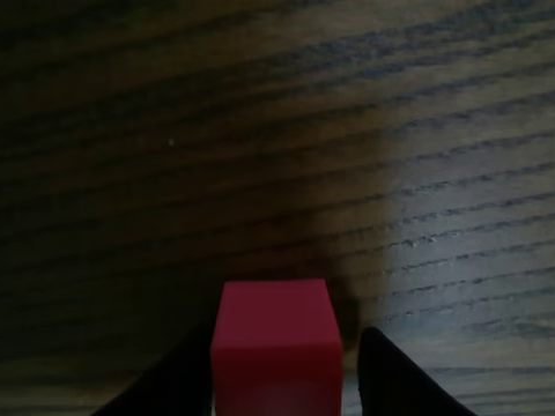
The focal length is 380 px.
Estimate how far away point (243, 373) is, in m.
0.073
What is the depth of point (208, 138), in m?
0.087
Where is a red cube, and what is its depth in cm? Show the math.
Location: (275, 347)
Endpoints: (212, 347), (340, 347)
Size in pixels = 340 - 212 = 128 px
Physical size ≈ 2.5 cm
Depth = focal length · physical size / size in pixels = 380 · 2.5 / 128 = 7.4 cm
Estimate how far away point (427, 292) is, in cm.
10.2
